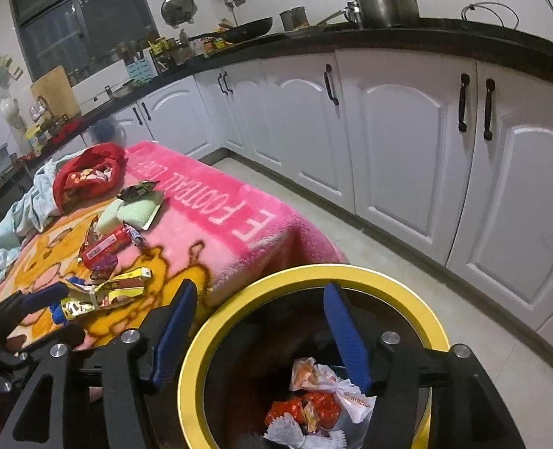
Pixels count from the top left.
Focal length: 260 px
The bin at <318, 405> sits 35.3 cm from the camera.
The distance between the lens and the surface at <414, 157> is 58.5 cm.
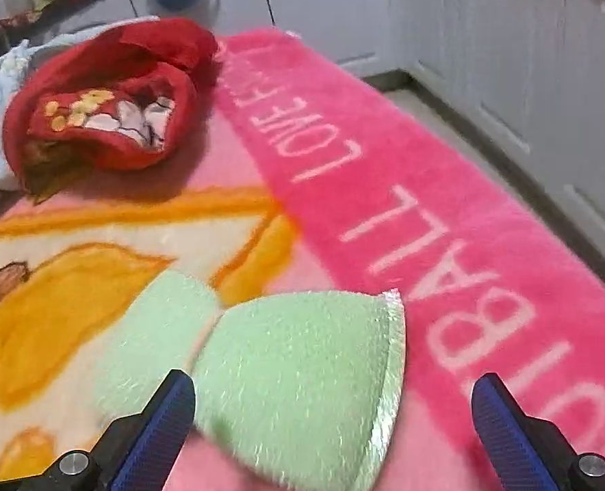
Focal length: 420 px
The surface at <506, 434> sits 8.7 cm from the camera.
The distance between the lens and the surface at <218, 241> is 24.7 cm.
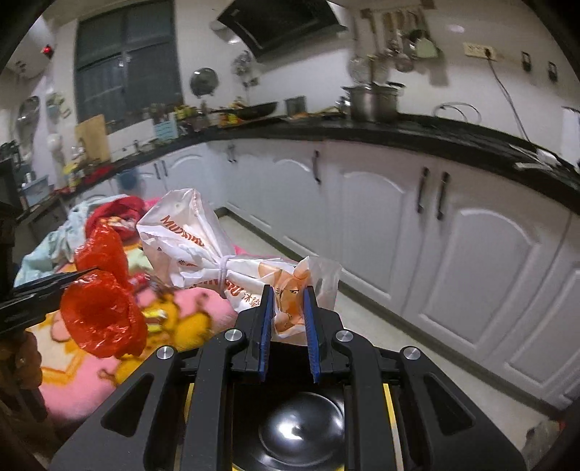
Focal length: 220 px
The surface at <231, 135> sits 120.7 cm from the camera.
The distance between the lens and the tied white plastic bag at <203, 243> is 15.1 cm.
